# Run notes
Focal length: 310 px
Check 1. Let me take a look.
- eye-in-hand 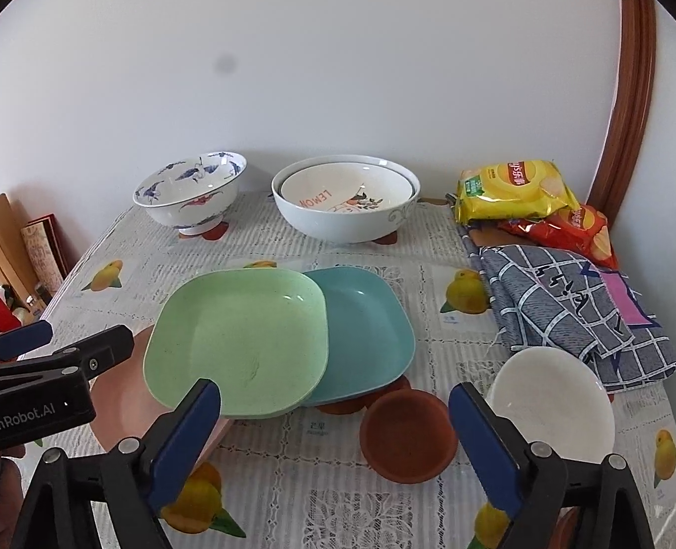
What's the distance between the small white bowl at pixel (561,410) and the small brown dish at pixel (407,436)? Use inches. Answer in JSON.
{"answer_in": 5.6}
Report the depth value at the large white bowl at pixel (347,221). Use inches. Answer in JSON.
{"answer_in": 13.1}
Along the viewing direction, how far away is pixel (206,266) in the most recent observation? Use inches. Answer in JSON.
{"answer_in": 14.4}
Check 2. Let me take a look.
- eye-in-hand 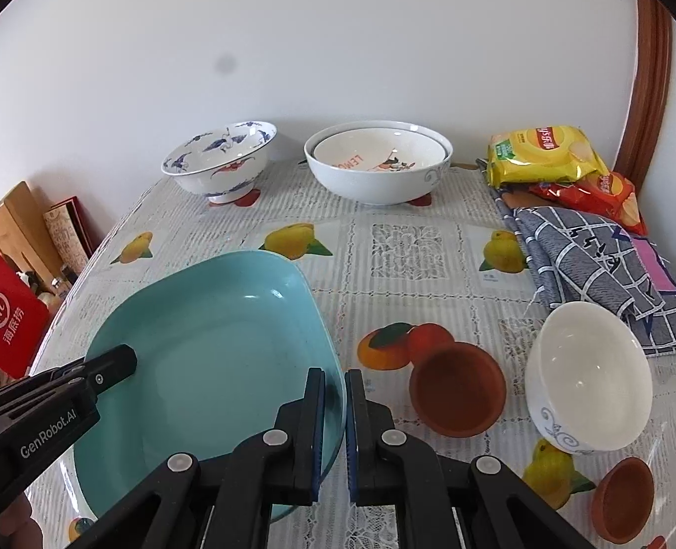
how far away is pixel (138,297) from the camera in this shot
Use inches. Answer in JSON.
{"answer_in": 6.0}
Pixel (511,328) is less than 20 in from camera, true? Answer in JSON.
{"answer": true}
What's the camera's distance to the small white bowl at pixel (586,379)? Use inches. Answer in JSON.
{"answer_in": 7.7}
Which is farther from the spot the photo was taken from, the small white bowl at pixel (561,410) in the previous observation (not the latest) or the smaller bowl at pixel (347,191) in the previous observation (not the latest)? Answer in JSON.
{"answer": "smaller bowl"}
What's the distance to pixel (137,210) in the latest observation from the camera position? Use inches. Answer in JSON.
{"answer_in": 18.0}
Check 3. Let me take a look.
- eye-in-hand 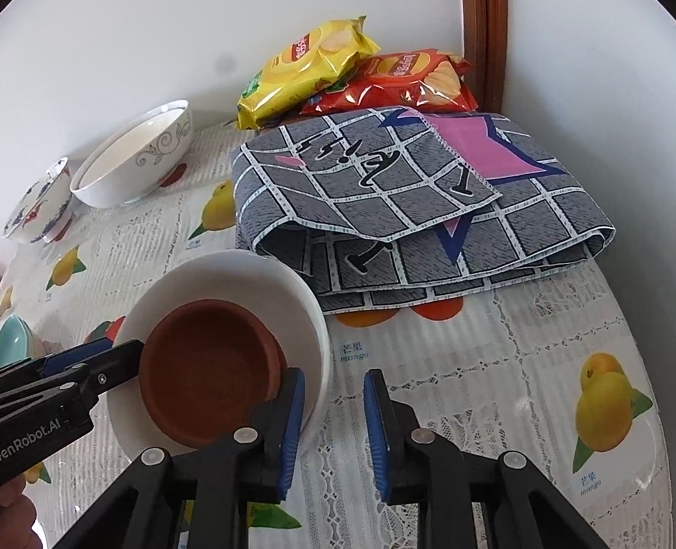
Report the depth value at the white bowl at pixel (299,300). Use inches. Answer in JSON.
{"answer_in": 5.3}
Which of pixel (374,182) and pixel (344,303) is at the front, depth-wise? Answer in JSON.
{"answer": "pixel (344,303)"}
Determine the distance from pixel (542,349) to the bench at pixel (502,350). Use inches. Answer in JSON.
{"answer_in": 1.1}
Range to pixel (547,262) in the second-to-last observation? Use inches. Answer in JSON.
{"answer_in": 10.3}
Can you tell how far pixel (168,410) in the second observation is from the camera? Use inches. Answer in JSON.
{"answer_in": 5.1}
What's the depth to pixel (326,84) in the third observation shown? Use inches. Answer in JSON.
{"answer_in": 11.1}
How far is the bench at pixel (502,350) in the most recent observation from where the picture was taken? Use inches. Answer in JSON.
{"answer_in": 6.3}
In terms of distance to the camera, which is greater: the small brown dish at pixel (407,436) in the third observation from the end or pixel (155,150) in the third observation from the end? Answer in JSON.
{"answer": "pixel (155,150) in the third observation from the end"}
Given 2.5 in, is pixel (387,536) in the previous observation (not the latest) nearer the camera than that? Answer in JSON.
{"answer": false}
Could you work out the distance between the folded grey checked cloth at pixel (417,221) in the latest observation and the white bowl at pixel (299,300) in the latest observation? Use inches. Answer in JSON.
{"answer_in": 3.6}
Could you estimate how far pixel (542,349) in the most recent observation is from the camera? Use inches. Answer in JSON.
{"answer_in": 6.1}
